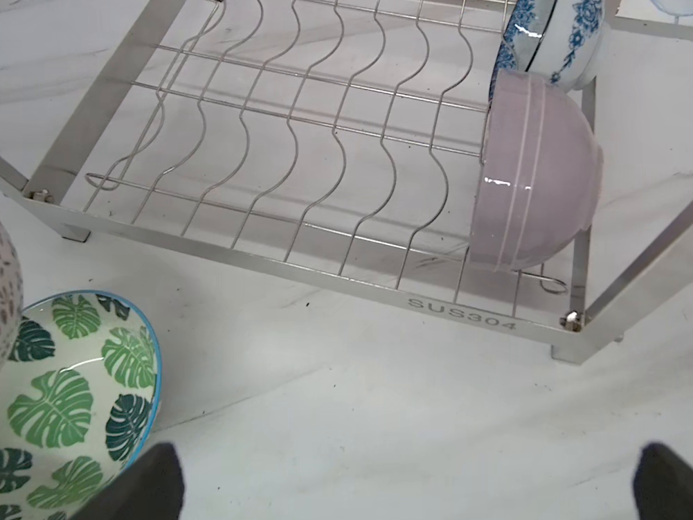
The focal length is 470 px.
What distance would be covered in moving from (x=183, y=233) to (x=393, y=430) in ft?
0.692

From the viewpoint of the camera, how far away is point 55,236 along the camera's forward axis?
39.9 centimetres

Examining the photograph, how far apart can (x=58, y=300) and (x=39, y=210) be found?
0.249 ft

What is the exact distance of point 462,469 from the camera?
0.977 feet

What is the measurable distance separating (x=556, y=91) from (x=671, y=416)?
0.698 feet

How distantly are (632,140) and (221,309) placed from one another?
0.357 m

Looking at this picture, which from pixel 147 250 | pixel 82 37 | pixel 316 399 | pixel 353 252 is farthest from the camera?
pixel 82 37

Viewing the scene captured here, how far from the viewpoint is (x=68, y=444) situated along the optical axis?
326 millimetres

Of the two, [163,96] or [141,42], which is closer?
[141,42]

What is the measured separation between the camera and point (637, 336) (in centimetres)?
30.7

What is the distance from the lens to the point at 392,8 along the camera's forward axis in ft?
1.425

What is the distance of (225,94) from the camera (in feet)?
1.411

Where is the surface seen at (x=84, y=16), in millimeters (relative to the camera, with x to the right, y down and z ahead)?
(-269, -238, 496)

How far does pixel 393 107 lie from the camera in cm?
39.8

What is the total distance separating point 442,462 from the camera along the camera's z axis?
30.1 cm

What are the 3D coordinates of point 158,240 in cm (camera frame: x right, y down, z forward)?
(-12.6, -1.5, 33.9)

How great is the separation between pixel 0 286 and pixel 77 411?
6.53 inches

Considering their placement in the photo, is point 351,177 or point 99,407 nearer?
point 99,407

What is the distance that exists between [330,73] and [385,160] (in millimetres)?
106

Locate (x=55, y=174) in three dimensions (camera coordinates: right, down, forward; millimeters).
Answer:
(-200, -58, 348)

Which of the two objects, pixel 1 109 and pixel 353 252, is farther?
pixel 1 109

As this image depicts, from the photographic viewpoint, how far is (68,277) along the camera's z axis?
0.384 metres

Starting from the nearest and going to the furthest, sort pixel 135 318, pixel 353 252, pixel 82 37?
pixel 135 318
pixel 353 252
pixel 82 37
